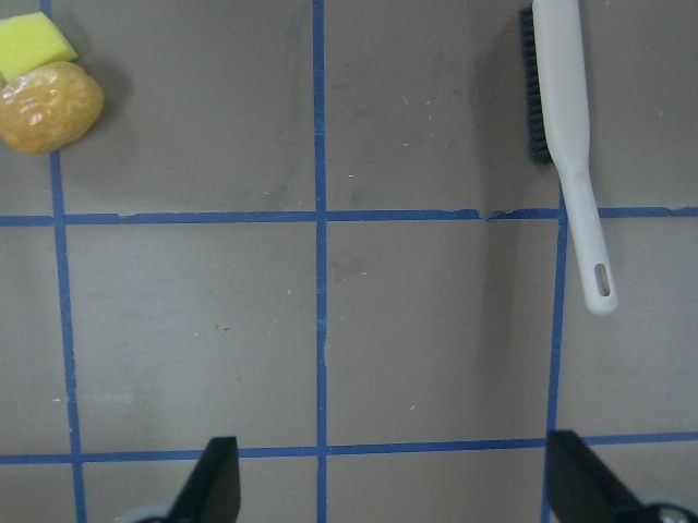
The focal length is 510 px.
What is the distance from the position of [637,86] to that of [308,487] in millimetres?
513

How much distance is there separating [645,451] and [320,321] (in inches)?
14.75

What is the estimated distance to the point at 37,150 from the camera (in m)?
0.429

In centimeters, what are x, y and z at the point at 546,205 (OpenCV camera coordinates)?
(19.1, -5.7, 49.3)

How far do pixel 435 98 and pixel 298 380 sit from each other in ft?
0.996

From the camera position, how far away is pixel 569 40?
16.52 inches

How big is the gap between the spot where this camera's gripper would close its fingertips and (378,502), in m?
0.418

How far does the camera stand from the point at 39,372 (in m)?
0.491

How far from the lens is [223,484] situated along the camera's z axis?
0.420ft

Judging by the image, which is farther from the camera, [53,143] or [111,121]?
[111,121]

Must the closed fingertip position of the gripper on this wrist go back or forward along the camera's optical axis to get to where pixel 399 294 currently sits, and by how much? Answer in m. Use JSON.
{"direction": "forward", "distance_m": 0.338}

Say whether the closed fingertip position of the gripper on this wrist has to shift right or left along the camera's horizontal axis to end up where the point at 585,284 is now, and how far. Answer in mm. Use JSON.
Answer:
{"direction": "right", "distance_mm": 185}

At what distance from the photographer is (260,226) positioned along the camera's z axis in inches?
18.96

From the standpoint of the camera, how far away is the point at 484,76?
47.2 cm

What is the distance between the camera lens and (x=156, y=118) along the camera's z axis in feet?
1.519

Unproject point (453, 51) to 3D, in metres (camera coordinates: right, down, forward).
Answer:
(0.095, -0.196, 0.467)

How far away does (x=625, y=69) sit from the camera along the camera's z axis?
477 mm

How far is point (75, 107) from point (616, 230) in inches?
19.98

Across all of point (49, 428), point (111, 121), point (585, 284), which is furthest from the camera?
point (49, 428)

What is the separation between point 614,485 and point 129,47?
0.491 m

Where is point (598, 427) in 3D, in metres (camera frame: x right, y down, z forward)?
(0.260, 0.173, 0.530)

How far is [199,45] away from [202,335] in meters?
0.270

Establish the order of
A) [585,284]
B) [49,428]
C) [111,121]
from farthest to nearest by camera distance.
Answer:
[49,428] > [111,121] > [585,284]

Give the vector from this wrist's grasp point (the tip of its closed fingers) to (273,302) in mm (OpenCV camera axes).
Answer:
(-87, -20, 333)

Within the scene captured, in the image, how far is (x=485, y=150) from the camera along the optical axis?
1.582 ft

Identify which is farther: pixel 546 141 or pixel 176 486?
pixel 176 486

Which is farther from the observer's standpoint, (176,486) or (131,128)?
(176,486)
